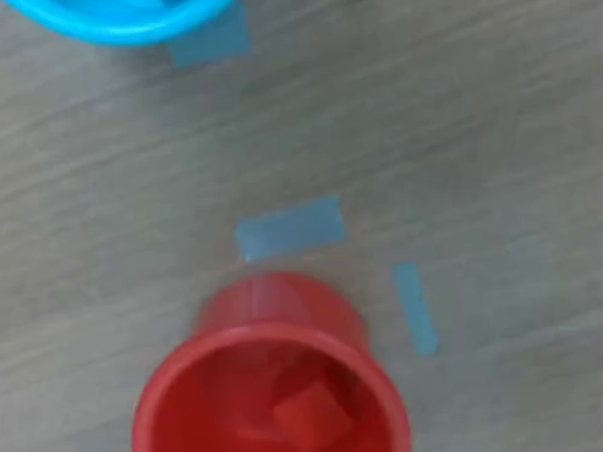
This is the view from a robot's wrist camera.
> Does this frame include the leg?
No
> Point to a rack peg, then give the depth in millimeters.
No rack peg in view
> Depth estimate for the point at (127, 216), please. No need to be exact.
Approx. 308 mm
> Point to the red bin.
(272, 426)
